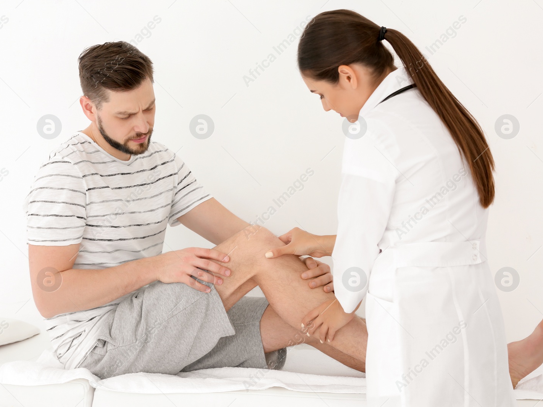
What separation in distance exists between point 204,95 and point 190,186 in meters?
0.60

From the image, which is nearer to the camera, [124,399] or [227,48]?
[124,399]

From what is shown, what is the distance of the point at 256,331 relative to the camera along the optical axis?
155 centimetres

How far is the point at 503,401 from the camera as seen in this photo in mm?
1138

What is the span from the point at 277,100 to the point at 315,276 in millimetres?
1048

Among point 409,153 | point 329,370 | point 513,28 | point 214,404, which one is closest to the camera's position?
point 409,153

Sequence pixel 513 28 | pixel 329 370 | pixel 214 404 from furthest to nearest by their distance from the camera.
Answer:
pixel 513 28 → pixel 329 370 → pixel 214 404

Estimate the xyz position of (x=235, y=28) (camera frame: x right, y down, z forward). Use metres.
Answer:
(-0.16, -0.78, 2.22)

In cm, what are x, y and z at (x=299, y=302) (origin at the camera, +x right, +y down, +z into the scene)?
(8, 28, 139)

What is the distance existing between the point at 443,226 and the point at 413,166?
15 centimetres

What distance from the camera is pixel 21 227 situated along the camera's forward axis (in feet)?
8.02

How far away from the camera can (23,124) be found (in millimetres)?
2374

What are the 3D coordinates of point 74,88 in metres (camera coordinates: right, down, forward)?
(-0.92, -0.54, 2.34)

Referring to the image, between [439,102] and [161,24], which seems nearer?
[439,102]

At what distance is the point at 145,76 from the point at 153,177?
0.34 metres

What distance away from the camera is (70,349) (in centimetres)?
147

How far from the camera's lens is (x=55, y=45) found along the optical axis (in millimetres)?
2315

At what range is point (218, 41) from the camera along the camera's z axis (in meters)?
2.23

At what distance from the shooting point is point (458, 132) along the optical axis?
111 cm

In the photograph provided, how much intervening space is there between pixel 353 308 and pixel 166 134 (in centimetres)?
142

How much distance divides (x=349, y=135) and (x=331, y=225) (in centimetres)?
118

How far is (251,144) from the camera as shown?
227 centimetres

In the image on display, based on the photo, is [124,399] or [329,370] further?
[329,370]
